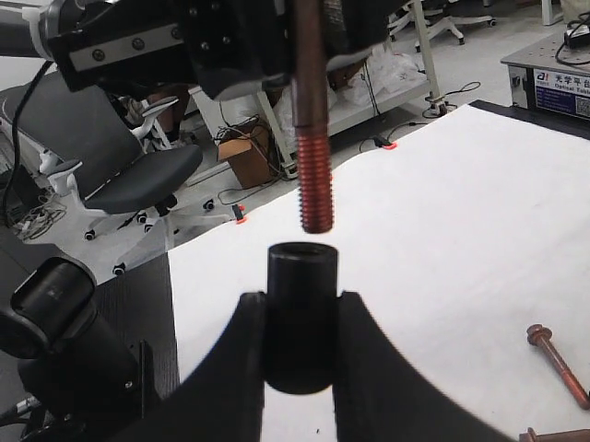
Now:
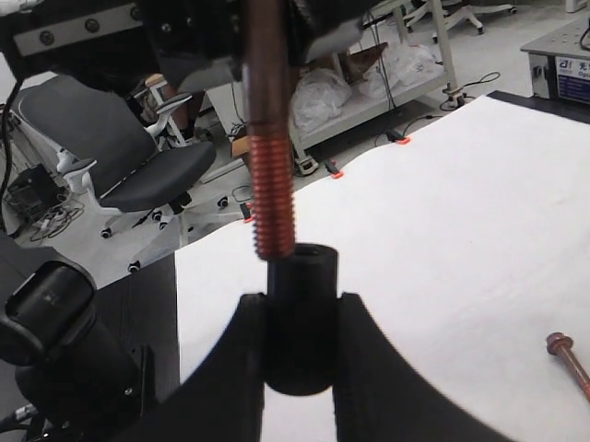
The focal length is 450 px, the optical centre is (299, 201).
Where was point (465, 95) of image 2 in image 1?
[446, 103]
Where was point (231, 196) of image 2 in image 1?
[217, 199]
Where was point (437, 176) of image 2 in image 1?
[423, 180]
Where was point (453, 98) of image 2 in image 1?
[435, 106]
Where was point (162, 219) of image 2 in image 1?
[147, 221]
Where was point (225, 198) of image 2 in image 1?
[211, 201]
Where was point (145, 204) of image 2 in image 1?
[130, 206]
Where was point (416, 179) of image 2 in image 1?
[403, 182]
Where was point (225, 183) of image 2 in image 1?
[211, 186]
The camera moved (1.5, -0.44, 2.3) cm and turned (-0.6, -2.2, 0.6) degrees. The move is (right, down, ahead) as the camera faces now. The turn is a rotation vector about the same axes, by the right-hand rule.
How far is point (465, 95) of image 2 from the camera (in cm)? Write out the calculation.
In image 1: (446, 103)
Lens distortion: small
Without the rotation = (446, 103) rotated by (0.6, 2.2, -0.6) degrees = (465, 95)
Shift in x = 465 − 465 = 0 px, too small to triangulate
Depth by eye ≈ 253.8 cm
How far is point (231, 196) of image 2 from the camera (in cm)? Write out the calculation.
In image 1: (217, 199)
Lens distortion: small
Without the rotation = (217, 199) rotated by (0.6, 2.2, -0.6) degrees = (235, 195)
Shift in x = 235 − 231 = 4 px, too small to triangulate
Depth by eye ≈ 260.6 cm
